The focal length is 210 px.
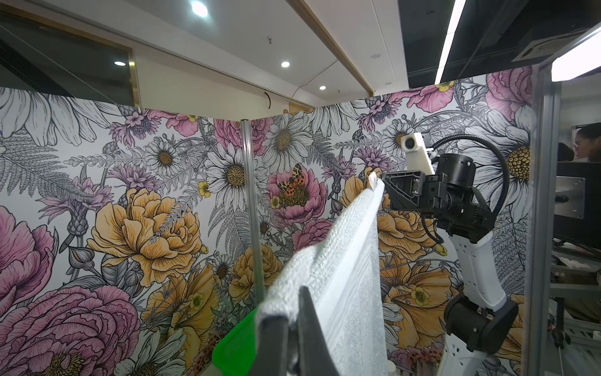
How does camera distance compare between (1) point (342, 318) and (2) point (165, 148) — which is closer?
(1) point (342, 318)

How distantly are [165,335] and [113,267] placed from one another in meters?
0.303

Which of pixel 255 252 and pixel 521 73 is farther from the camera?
pixel 255 252

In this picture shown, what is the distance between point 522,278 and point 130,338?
118.0cm

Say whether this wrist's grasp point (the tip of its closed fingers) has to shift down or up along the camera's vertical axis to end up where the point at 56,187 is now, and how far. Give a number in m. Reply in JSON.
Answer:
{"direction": "up", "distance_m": 0.035}

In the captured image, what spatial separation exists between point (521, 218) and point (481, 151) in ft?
0.675

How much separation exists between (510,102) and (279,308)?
0.836m

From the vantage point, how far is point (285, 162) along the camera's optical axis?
97.8cm

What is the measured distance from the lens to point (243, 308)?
3.449 ft

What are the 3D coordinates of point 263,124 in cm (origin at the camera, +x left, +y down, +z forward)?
(14.2, -25.4, 101.2)

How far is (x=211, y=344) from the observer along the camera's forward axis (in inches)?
34.94

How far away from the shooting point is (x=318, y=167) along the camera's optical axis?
2.952ft

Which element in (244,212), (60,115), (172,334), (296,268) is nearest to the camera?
(296,268)

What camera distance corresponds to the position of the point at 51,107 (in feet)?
1.681

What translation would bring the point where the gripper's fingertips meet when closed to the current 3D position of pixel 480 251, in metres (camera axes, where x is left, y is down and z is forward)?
(-0.386, 0.084, 0.339)

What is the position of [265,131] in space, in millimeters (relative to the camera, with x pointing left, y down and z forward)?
(131, -223, 1012)

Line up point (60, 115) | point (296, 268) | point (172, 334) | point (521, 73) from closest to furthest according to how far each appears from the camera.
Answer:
point (296, 268) < point (60, 115) < point (521, 73) < point (172, 334)

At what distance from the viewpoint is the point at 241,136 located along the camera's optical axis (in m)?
1.060

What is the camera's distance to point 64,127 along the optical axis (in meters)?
0.530

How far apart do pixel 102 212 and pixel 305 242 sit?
0.729 m

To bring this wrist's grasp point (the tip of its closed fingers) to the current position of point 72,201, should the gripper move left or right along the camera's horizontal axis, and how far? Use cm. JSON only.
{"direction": "left", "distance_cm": 56.5}

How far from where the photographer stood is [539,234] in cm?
57.5

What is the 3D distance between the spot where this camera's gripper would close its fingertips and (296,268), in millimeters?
15

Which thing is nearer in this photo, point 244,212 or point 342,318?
point 342,318

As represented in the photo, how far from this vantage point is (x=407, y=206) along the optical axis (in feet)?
1.262

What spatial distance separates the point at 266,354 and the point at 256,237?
3.577 feet

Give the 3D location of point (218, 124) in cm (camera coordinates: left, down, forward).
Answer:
(33.3, -23.6, 93.9)
